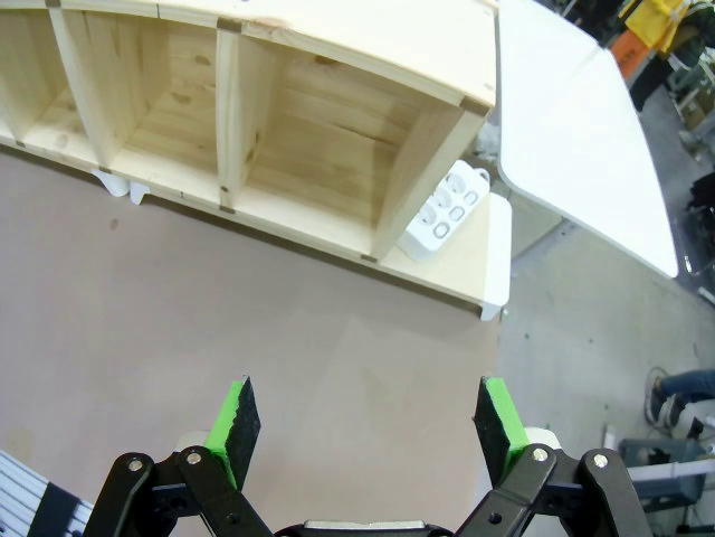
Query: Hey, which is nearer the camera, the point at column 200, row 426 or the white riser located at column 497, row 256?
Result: point at column 200, row 426
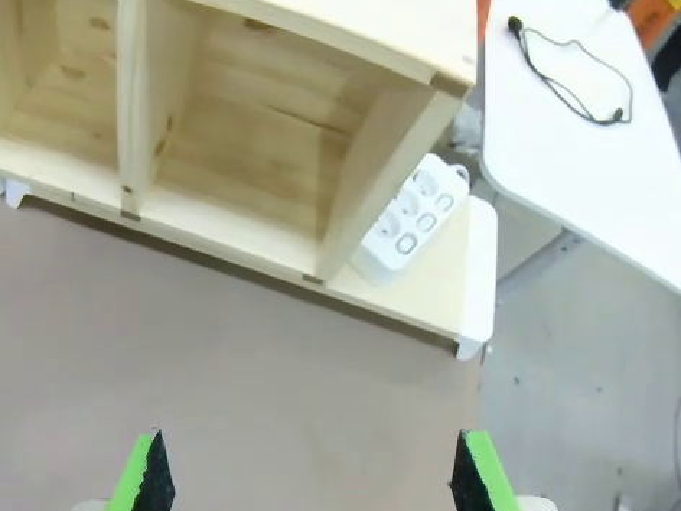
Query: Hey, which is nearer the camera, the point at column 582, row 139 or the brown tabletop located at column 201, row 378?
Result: brown tabletop located at column 201, row 378
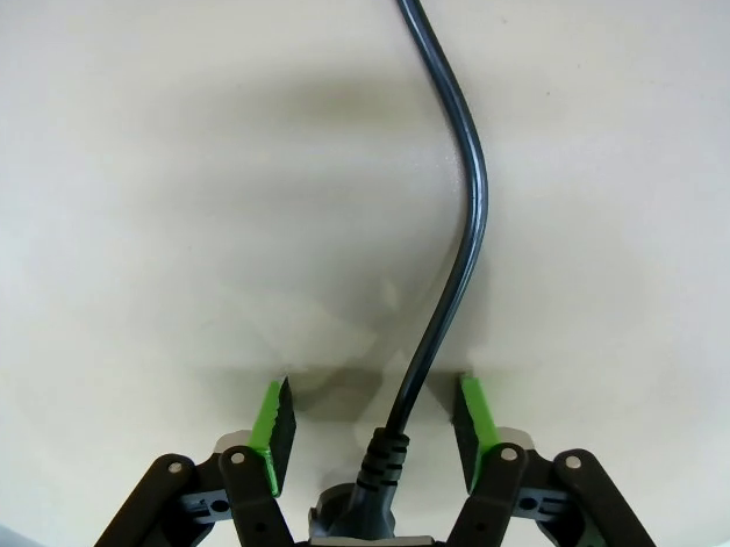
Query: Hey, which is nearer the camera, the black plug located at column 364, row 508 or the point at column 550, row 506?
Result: point at column 550, row 506
